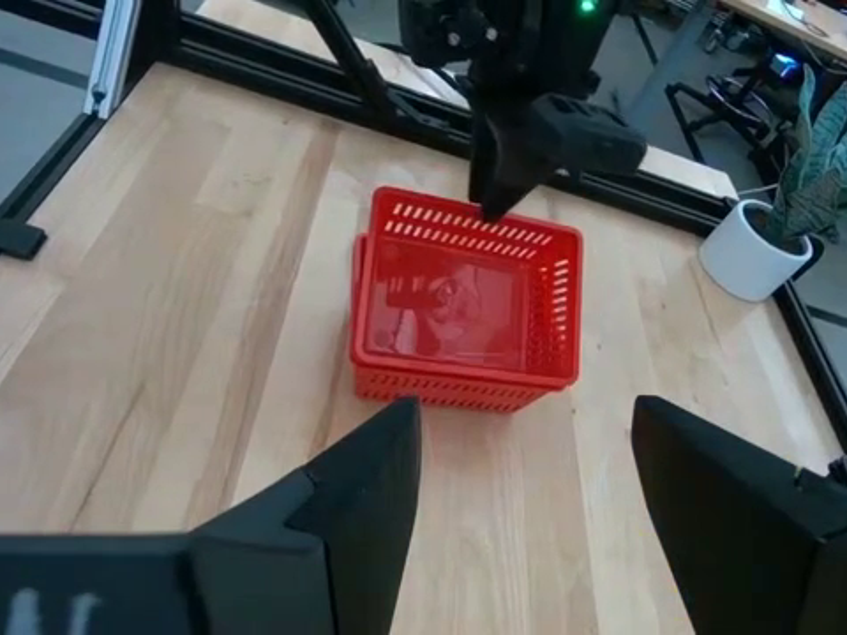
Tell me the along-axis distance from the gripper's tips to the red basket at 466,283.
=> Around 11.8 in.
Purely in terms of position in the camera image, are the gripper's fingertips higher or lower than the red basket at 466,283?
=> Lower.
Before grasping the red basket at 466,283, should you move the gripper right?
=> No.
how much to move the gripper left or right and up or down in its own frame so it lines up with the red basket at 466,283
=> Left: 0.6 in, down: 2.4 in.
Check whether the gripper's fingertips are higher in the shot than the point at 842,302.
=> No.
